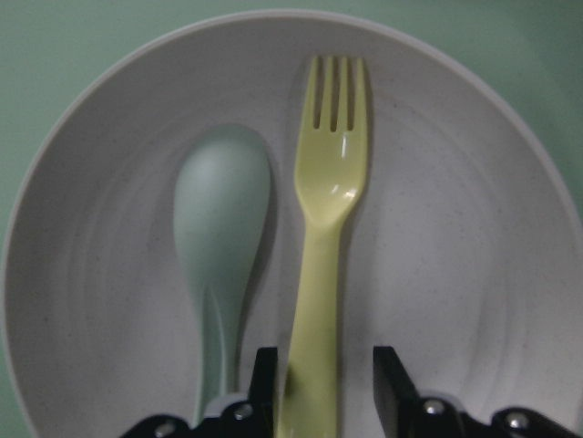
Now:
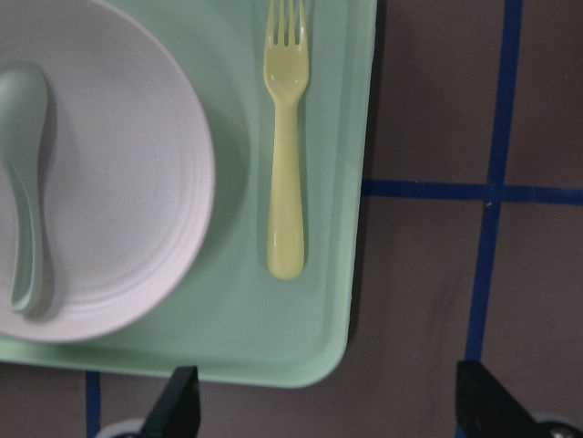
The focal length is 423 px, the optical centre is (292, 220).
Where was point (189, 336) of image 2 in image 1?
out of view
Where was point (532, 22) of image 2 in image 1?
out of view
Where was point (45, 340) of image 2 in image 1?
out of view
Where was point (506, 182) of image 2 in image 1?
out of view
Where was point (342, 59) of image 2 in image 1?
out of view
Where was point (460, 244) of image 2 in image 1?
out of view
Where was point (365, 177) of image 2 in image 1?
out of view
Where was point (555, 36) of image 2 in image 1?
out of view
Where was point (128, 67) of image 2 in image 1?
[411, 160]
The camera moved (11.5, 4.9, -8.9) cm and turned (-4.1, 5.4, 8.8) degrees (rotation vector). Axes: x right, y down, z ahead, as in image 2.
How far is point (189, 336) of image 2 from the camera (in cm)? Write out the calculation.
In image 1: out of view, so can't triangulate
Estimated depth ≈ 26.0 cm
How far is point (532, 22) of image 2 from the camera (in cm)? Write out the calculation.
In image 1: out of view, so can't triangulate
Estimated depth ≈ 22.8 cm
